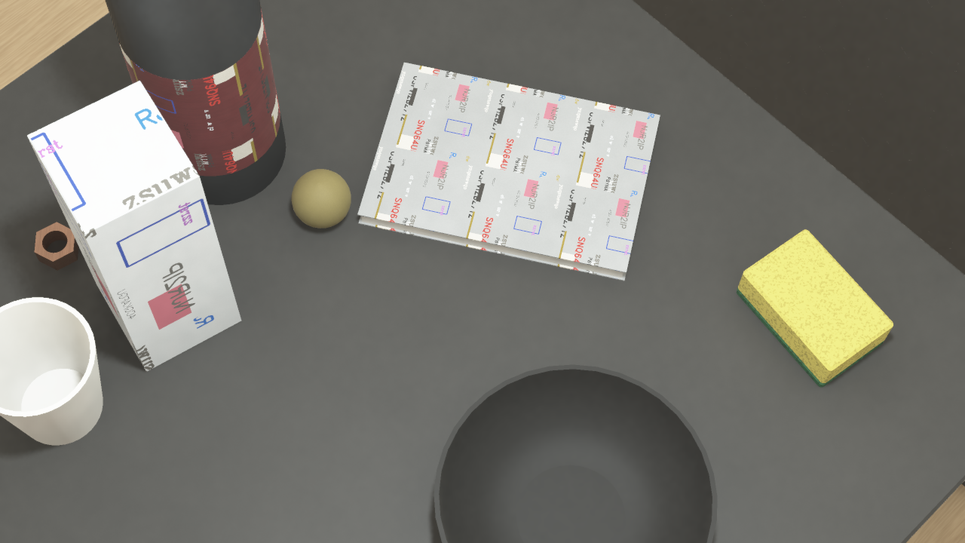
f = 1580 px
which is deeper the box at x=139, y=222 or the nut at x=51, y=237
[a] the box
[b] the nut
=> b
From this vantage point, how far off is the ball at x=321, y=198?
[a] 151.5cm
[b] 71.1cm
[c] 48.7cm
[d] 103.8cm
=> d
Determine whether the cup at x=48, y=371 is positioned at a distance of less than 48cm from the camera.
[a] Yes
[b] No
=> b
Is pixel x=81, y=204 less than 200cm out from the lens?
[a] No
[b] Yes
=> b
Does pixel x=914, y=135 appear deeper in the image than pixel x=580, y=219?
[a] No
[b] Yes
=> b
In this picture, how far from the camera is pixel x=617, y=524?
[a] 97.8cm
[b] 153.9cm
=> a
